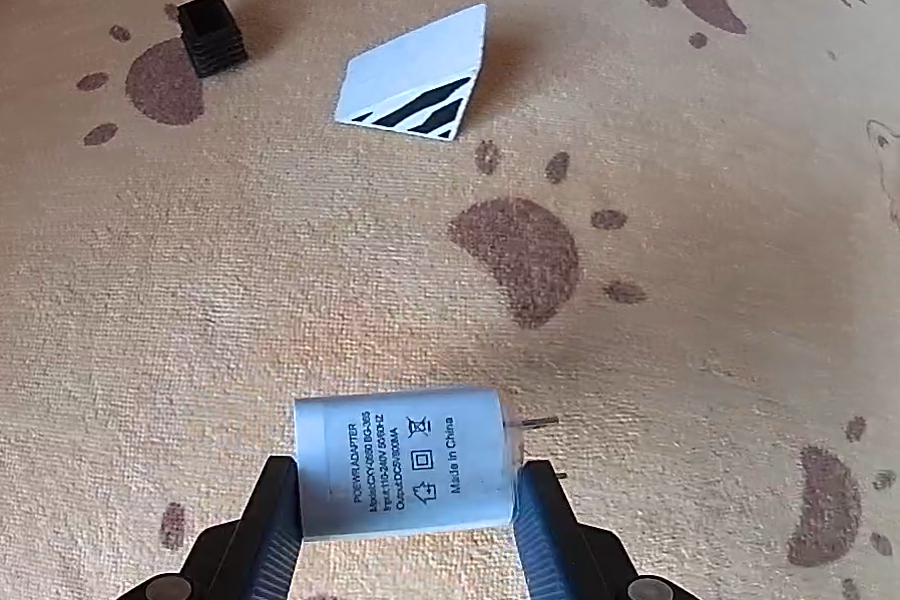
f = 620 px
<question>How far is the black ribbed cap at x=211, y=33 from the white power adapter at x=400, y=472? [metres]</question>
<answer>0.16 m</answer>
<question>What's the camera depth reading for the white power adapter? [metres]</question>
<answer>0.12 m</answer>
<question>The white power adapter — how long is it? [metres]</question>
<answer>0.04 m</answer>
